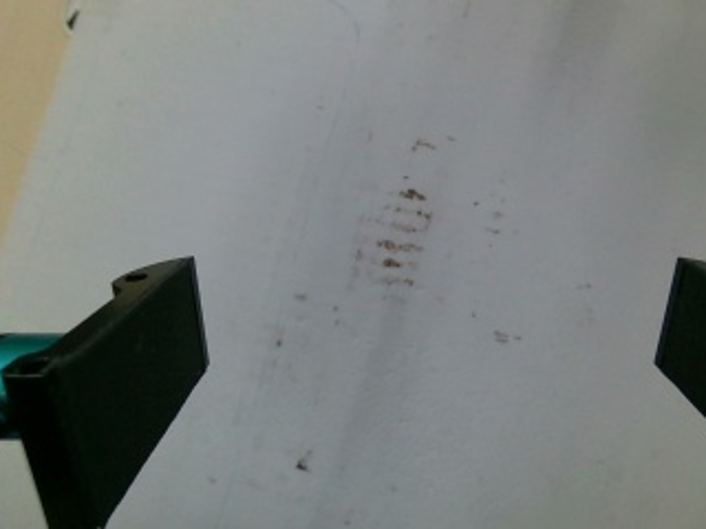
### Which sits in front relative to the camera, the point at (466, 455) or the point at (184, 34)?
The point at (466, 455) is the nearer one.

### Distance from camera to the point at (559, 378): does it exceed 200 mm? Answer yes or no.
yes

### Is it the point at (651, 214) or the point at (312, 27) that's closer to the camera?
The point at (651, 214) is closer to the camera.

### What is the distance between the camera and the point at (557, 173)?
I'd say 289 mm.

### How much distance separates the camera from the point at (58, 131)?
Roughly 347 mm.

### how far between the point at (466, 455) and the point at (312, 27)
That's roughly 294 mm.

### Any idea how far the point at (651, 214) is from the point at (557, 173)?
approx 62 mm

